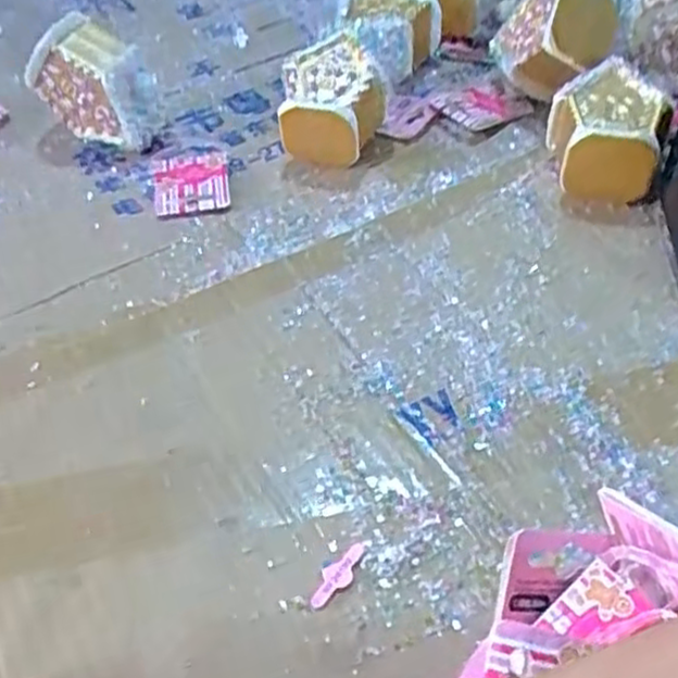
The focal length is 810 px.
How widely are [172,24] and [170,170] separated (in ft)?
0.754

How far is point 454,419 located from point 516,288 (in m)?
0.097

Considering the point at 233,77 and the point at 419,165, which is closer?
the point at 419,165

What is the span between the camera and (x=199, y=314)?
1.397 feet

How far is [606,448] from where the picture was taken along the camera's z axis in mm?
358

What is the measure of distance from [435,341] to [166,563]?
0.169 meters

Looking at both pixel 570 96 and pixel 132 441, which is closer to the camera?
pixel 132 441

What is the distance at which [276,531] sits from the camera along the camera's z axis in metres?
0.335

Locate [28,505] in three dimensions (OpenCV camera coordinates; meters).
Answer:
(-0.135, 0.073, 0.352)

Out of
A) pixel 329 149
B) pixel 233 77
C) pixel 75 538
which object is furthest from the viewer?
pixel 233 77

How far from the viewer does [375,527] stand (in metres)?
0.336

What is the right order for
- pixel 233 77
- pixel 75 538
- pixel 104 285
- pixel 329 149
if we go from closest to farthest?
pixel 75 538 < pixel 104 285 < pixel 329 149 < pixel 233 77

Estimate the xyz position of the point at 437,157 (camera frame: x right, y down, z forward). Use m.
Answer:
(0.064, -0.119, 0.531)

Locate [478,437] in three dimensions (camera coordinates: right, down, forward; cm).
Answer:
(6.4, 4.5, 36.5)

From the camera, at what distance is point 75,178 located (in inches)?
20.71

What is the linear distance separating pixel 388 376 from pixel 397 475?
58 millimetres

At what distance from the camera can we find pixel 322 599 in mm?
313

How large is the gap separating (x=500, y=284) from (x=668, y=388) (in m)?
0.102

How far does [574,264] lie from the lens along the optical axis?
0.444 m

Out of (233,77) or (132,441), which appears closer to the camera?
(132,441)

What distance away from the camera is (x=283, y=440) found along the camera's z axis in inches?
14.40

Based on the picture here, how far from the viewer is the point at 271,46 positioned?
650 millimetres

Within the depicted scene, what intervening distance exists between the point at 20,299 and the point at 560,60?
1.182ft
